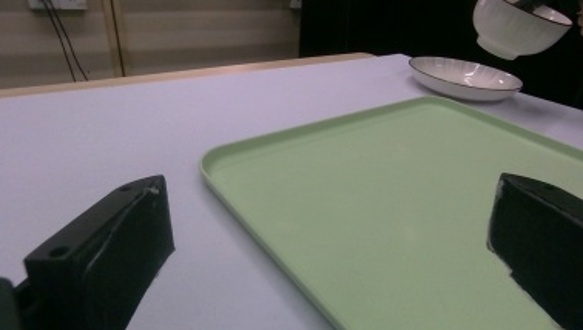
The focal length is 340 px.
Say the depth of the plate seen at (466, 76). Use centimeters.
Seen from the camera, the plate seen at (466, 76) lies at a depth of 59.8 centimeters.
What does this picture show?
A large green tray lies on a pale table between two dark gripper fingers, with a shallow white dish behind it and a white bowl held above the table at the upper right.
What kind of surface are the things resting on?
They are on a pale, whitish tabletop.
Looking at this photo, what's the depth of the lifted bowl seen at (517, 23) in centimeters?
From the viewpoint of this photo, the lifted bowl seen at (517, 23) is 40.9 centimeters away.
